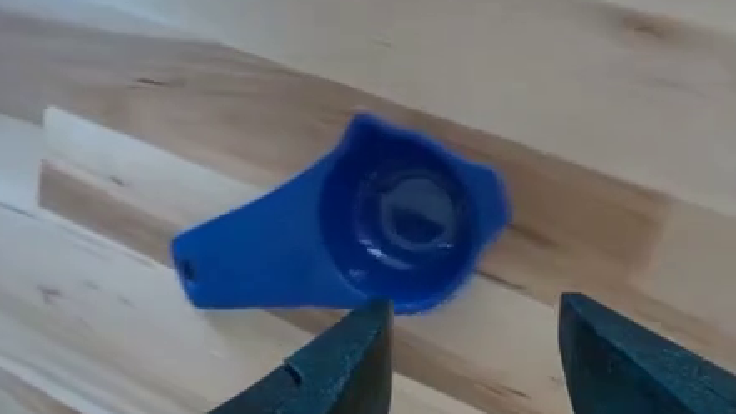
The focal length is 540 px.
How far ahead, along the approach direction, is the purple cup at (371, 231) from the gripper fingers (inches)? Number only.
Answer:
2.6
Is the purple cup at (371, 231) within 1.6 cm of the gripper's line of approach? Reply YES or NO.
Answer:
NO
